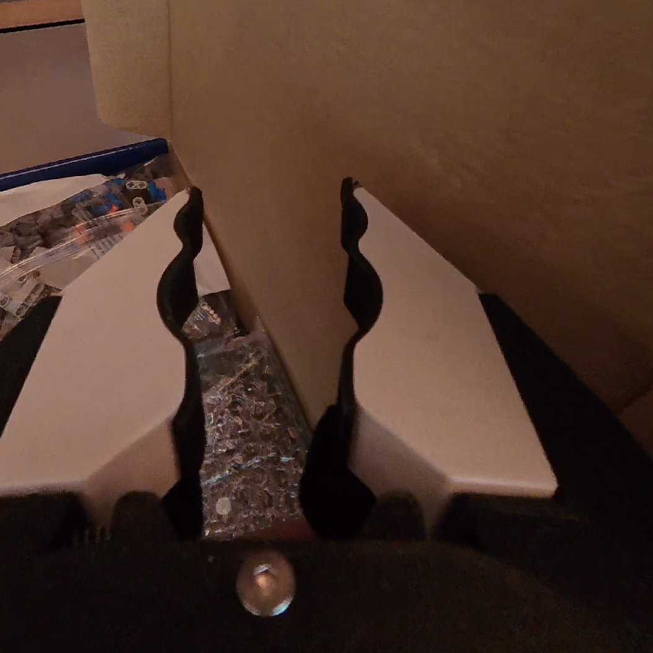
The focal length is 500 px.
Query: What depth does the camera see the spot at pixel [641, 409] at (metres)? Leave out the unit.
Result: 0.096
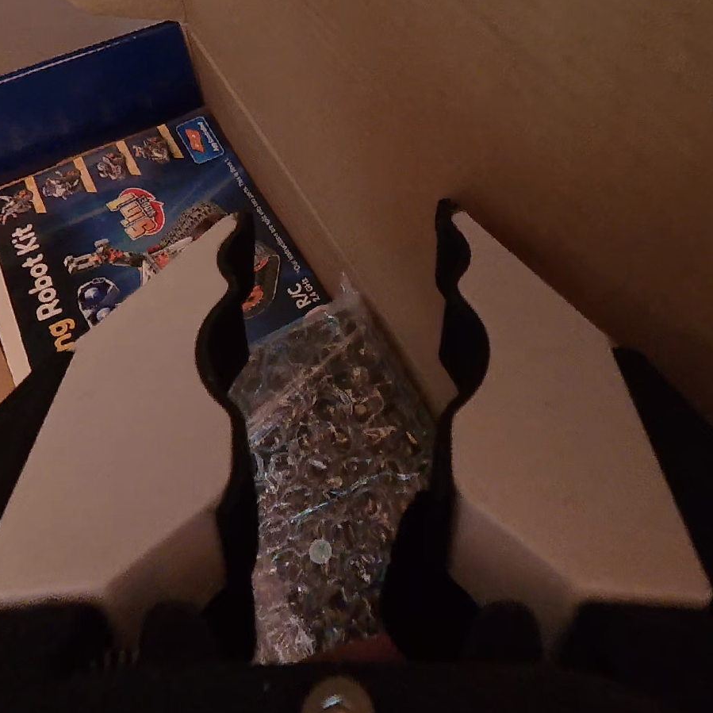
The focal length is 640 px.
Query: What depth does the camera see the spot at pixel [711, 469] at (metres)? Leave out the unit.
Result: 0.078
